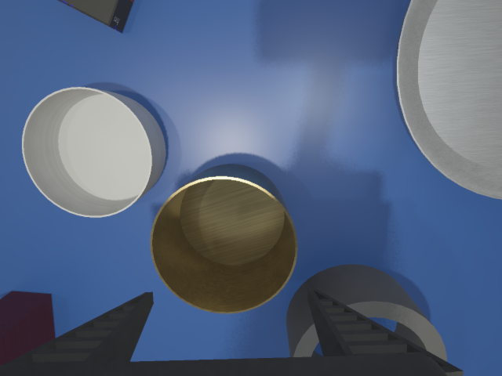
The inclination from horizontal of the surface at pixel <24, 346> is 90°.
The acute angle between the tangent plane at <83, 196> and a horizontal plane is 86°.
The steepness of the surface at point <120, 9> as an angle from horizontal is 90°.
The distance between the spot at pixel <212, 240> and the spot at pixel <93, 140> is 11 centimeters.
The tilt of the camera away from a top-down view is 14°.
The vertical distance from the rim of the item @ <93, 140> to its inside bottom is 3 centimeters.
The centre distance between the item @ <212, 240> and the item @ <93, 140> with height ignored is 10 centimeters.
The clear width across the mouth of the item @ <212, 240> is 8 centimeters.
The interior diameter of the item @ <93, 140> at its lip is 8 centimeters.
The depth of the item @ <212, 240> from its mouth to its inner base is 5 centimeters.
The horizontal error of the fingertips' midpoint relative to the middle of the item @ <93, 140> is 11 centimeters.
